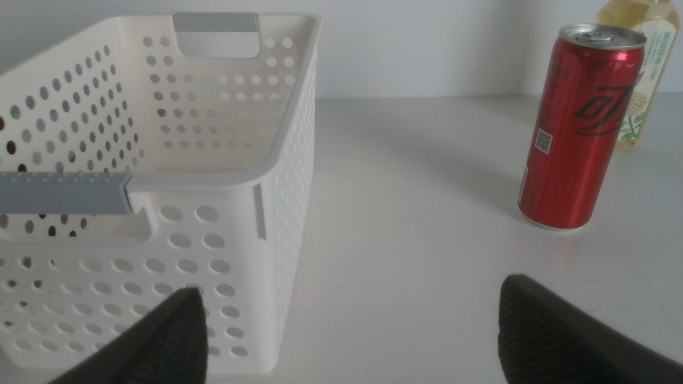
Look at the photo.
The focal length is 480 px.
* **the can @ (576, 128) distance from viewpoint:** 32.9cm.
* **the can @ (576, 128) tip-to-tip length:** 14.9cm.
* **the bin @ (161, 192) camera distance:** 18.5cm.
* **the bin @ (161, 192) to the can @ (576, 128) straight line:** 27.3cm.
